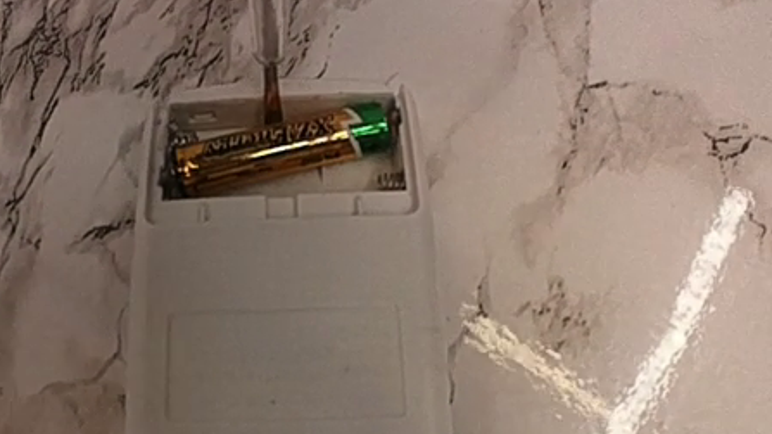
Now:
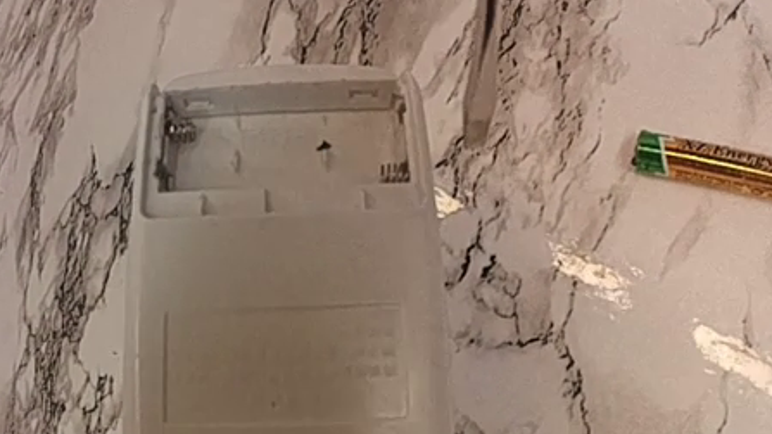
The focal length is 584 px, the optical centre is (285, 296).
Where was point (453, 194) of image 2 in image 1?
hidden
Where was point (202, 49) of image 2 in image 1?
out of view
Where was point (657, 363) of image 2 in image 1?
hidden
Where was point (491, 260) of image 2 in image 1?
hidden
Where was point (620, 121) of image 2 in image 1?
[353, 51]
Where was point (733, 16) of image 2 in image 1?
out of view
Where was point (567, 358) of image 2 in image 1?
hidden
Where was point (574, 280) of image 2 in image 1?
hidden
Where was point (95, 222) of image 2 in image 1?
out of view
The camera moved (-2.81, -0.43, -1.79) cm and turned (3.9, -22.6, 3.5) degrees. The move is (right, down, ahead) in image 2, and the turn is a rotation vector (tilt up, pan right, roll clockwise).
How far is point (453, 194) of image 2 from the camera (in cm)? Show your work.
Match in image 1: hidden, so can't triangulate
Estimated depth: about 16.0 cm
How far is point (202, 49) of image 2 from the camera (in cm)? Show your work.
Match in image 1: out of view, so can't triangulate
Estimated depth: about 22.4 cm
